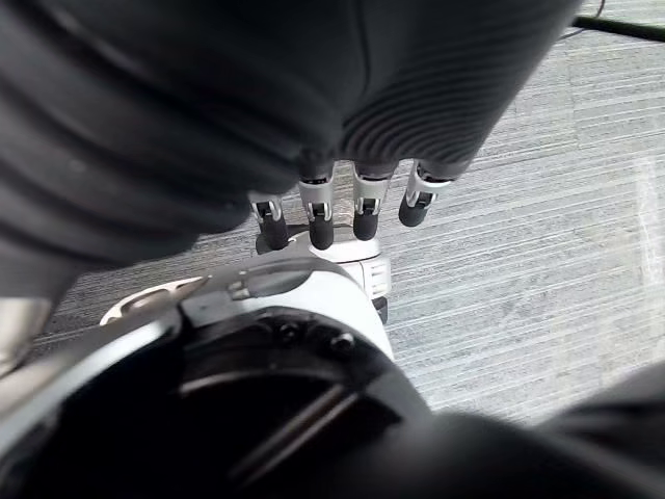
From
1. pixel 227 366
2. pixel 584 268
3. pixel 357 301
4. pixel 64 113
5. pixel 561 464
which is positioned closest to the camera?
pixel 64 113

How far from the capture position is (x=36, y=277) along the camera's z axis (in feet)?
0.27

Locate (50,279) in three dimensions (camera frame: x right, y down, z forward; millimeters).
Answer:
(-73, 5, 83)

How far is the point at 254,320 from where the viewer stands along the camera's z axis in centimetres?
10.9

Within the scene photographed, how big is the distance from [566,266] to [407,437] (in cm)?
74.9

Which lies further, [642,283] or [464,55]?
[642,283]

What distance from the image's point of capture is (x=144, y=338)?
0.10 meters

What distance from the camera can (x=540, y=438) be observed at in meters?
0.07

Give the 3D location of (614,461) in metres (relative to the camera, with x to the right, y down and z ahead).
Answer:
(0.062, 0.043, 0.065)

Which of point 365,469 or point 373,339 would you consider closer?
point 365,469

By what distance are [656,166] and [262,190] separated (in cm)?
95.5

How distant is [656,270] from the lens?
2.242 ft

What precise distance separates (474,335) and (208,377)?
65.9 centimetres

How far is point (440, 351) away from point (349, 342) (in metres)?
0.59

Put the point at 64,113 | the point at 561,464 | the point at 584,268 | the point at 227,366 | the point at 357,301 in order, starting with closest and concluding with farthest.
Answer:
the point at 64,113, the point at 561,464, the point at 227,366, the point at 357,301, the point at 584,268

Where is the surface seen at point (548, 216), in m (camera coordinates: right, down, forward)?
(0.456, -0.092, 0.638)

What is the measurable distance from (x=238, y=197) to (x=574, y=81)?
840 millimetres

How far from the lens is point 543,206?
2.087 feet

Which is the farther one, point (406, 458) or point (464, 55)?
point (406, 458)

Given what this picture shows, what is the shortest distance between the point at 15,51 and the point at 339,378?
9.4 centimetres

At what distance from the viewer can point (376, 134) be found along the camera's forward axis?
2.81 inches

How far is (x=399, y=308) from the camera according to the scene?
24.21 inches

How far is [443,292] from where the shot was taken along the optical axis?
2.044 feet
